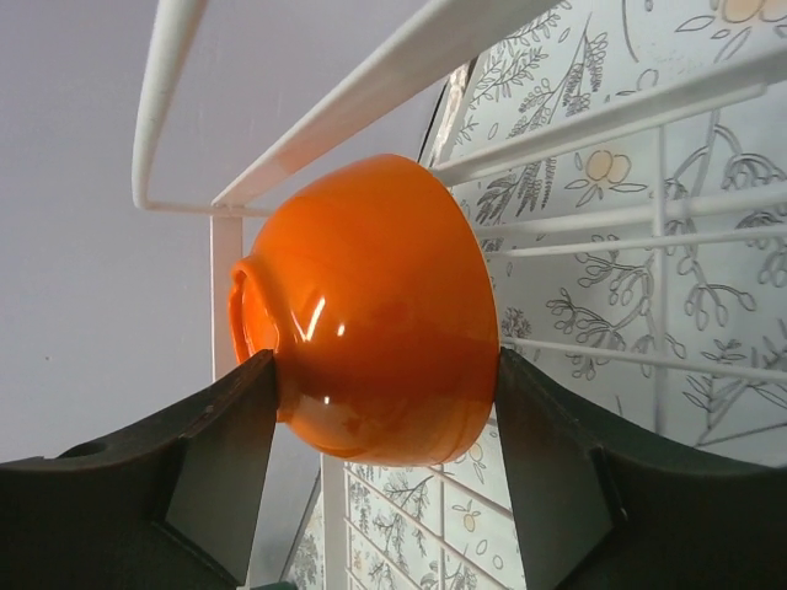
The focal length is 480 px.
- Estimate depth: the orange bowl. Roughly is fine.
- 5 in.
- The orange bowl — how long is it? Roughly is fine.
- 4 in.
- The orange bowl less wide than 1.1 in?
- Nope.
